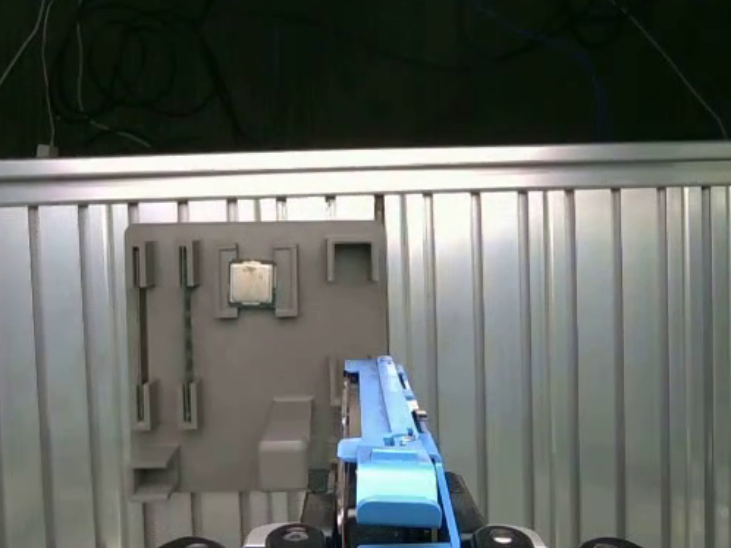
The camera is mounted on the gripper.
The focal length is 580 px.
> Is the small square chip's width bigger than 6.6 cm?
No
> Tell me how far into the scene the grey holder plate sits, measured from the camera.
I'd estimate 46.9 cm.
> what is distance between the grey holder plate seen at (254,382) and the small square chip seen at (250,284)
It comes to 8.1 cm.
